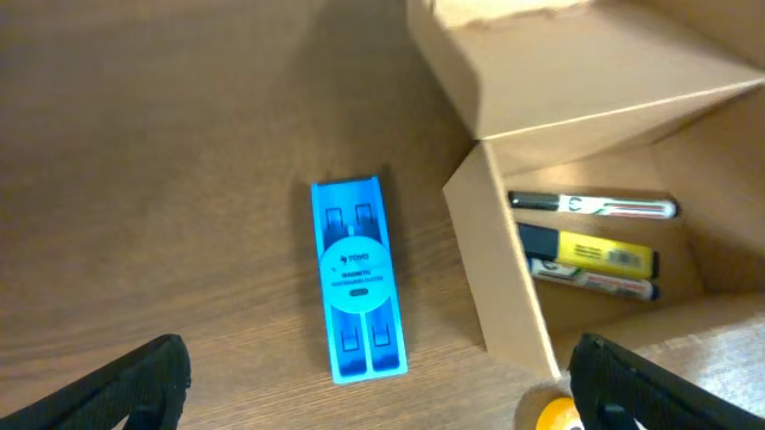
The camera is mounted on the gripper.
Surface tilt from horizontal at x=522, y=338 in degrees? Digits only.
90
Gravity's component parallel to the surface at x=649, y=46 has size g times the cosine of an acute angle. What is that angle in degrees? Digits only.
60
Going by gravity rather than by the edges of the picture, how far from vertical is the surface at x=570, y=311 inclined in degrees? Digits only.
90
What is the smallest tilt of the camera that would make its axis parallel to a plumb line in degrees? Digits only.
12
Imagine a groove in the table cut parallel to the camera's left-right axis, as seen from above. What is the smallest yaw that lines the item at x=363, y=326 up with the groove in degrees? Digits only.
82
